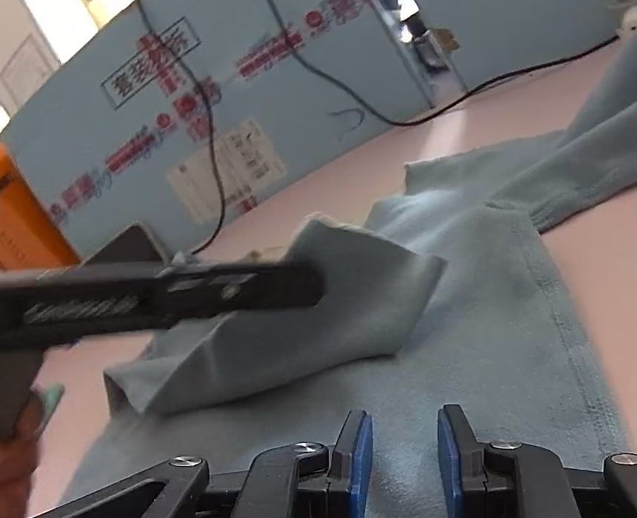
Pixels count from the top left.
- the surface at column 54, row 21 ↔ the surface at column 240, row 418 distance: 244 cm
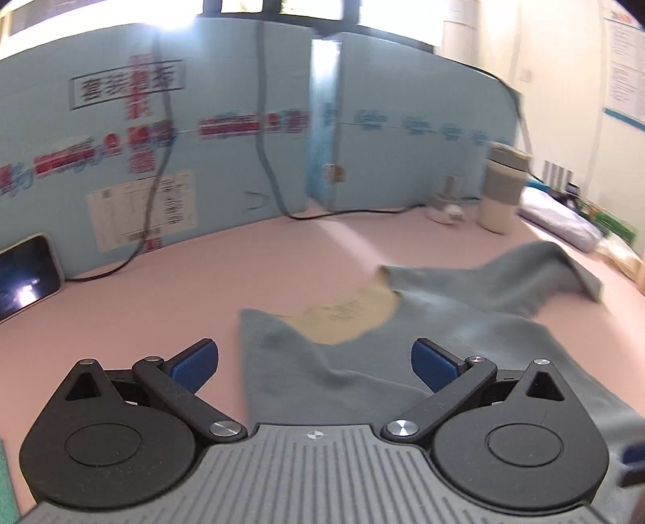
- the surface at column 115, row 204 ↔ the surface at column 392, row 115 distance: 38 cm
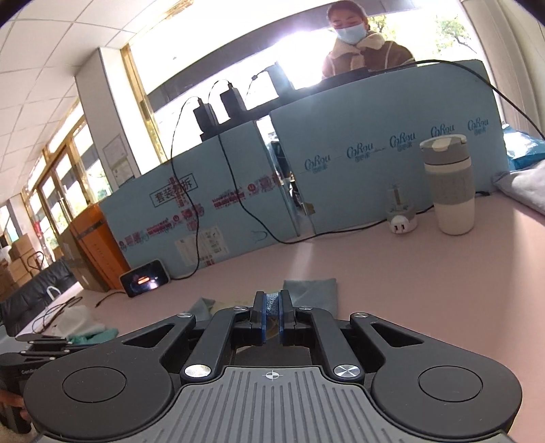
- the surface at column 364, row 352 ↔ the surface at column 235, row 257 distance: 55 cm
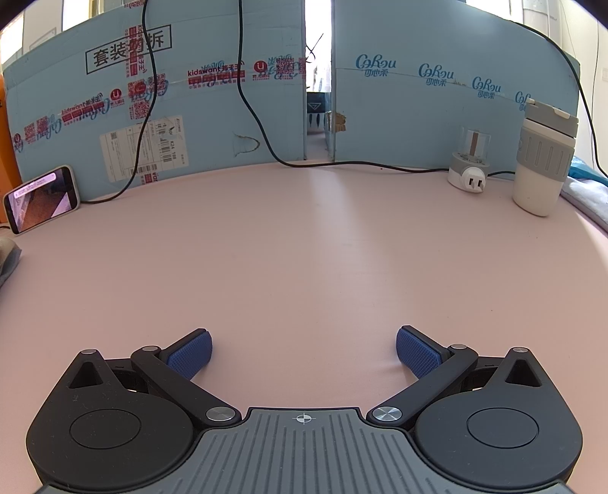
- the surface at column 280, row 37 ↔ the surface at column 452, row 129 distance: 27 cm
